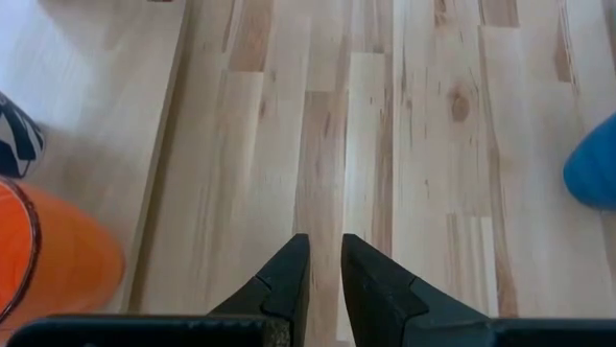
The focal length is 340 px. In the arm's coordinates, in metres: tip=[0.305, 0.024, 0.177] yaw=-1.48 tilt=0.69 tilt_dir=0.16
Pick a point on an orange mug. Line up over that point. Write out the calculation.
Orange mug: at (44, 261)
Where the gripper would land: (324, 287)
Gap right in the image ≈ -0.134 m
Gap up in the image ≈ 0.003 m
Image right, in the arm's axes = (cos(yaw), sin(yaw)) = (cos(-1.48), sin(-1.48)) = (0.091, -0.996)
Image up, in the arm's axes = (-sin(yaw), cos(yaw)) = (0.996, 0.091)
Move = gap right * image right + gap up * image up = -0.134 * (0.091, -0.996) + 0.003 * (0.996, 0.091) = (-0.009, 0.134) m
Goal = tip + move = (0.305, 0.024) + (-0.009, 0.134) = (0.296, 0.158) m
Distance to move = sqrt((-0.009)^2 + 0.134^2) = 0.134 m
Lined up to begin with (within 0.02 m)? 0.134 >= 0.02, so no
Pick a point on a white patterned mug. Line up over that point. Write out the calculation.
White patterned mug: at (2, 136)
Where the gripper would land: (324, 287)
Gap right in the image ≈ -0.234 m
Gap up in the image ≈ 0.102 m
Image right, in the arm's axes = (cos(yaw), sin(yaw)) = (cos(-1.48), sin(-1.48)) = (0.091, -0.996)
Image up, in the arm's axes = (-sin(yaw), cos(yaw)) = (0.996, 0.091)
Move = gap right * image right + gap up * image up = -0.234 * (0.091, -0.996) + 0.102 * (0.996, 0.091) = (0.080, 0.242) m
Goal = tip + move = (0.305, 0.024) + (0.080, 0.242) = (0.385, 0.266) m
Distance to move = sqrt(0.080^2 + 0.242^2) = 0.255 m
Lined up to begin with (within 0.02 m)? 0.255 >= 0.02, so no
